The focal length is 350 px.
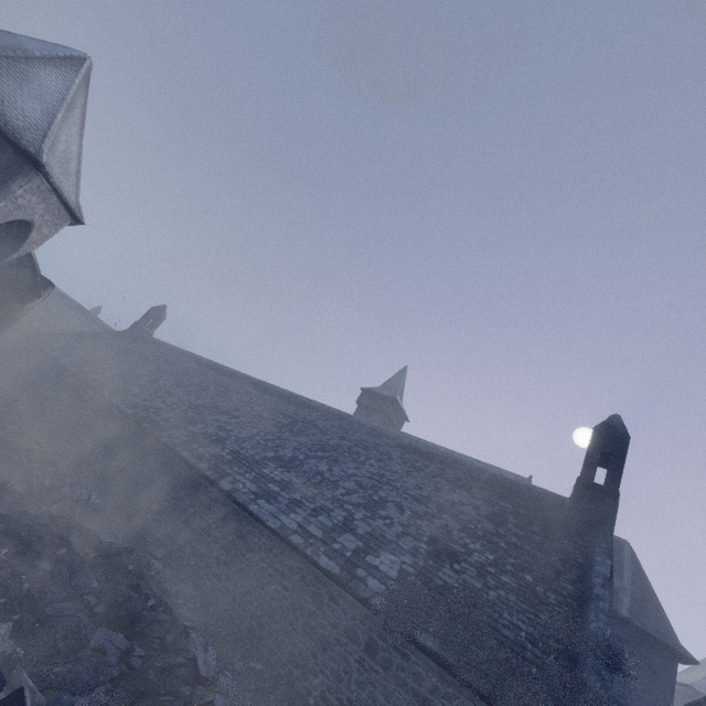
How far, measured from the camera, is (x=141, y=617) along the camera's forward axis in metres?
6.91

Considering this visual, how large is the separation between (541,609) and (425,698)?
3600 mm

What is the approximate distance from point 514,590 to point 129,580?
959 cm

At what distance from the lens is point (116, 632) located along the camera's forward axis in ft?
21.4

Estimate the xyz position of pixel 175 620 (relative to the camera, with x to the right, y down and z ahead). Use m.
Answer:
(-3.99, 6.03, 7.96)

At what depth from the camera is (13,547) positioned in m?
7.05

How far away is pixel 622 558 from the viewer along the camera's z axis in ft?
67.3

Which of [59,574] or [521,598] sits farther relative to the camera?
[521,598]

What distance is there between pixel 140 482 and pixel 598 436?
18.6 m

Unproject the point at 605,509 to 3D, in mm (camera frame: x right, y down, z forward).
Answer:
(8831, 5469, 12367)

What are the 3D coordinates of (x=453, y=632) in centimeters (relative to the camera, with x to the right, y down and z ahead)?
(214, 592, 748)

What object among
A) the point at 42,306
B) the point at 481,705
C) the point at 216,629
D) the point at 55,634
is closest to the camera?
the point at 55,634

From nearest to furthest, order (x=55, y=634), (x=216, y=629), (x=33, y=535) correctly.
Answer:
(x=55, y=634) → (x=33, y=535) → (x=216, y=629)

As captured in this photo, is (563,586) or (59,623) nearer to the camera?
(59,623)

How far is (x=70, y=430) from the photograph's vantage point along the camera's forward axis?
19.3m

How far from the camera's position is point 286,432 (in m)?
17.3

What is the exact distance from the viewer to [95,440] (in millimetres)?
17766

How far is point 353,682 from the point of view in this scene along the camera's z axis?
787 cm

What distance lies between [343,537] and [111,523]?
7643 mm

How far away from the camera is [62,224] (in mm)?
11961

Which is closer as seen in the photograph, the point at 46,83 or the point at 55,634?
the point at 55,634

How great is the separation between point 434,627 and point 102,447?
55.4ft

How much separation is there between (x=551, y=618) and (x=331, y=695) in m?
5.46
